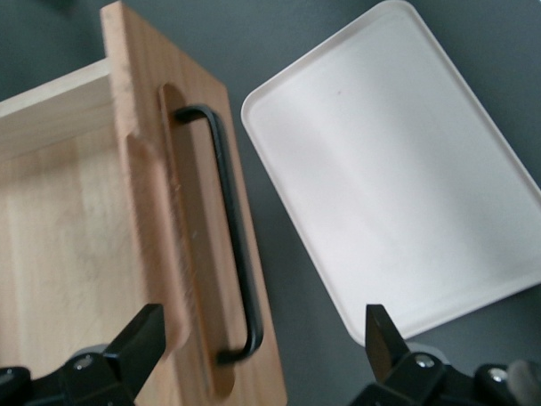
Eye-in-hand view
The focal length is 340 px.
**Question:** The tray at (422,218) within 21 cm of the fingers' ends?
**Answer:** no

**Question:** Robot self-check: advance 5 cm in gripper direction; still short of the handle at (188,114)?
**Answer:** yes

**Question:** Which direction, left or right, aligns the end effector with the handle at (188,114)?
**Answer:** left

